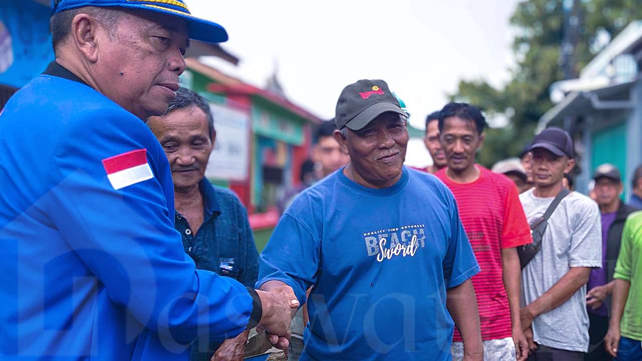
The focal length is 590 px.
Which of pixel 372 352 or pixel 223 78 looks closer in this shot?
pixel 372 352

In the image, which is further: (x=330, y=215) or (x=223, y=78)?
(x=223, y=78)

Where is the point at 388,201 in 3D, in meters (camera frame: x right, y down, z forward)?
(0.31, 0.10, 2.69)

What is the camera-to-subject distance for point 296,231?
258cm

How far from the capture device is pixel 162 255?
166 cm

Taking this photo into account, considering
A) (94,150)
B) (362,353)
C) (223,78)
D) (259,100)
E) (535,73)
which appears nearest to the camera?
(94,150)

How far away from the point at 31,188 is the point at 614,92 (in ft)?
50.3

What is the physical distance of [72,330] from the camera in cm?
161

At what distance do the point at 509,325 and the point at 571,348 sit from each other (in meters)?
0.51

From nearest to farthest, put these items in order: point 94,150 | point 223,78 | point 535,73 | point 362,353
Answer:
1. point 94,150
2. point 362,353
3. point 223,78
4. point 535,73

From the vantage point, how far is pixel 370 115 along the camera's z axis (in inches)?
107

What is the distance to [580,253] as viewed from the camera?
3.83 m

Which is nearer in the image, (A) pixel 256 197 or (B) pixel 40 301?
(B) pixel 40 301

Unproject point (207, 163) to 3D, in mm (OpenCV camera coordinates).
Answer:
(-590, -90, 3051)

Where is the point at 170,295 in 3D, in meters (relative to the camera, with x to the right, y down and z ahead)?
(-0.43, 0.33, 1.68)

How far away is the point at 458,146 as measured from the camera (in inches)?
154

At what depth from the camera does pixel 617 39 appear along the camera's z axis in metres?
16.9

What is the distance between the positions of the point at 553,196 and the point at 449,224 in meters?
1.73

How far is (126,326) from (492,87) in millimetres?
28188

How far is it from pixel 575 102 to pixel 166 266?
14985 mm

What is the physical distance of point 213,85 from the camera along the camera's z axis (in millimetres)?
13672

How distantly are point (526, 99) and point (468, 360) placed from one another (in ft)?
85.1

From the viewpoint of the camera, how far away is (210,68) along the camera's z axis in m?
12.5
